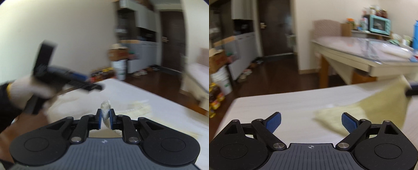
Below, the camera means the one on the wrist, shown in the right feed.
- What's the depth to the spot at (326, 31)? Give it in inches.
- 59.0in
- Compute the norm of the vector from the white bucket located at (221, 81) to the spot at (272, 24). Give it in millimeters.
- 2182mm
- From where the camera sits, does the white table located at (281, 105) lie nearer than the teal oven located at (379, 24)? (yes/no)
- yes
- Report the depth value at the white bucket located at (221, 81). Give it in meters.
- 1.282m
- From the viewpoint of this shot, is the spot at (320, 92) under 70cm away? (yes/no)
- yes
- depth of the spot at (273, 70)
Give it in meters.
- 2.195m
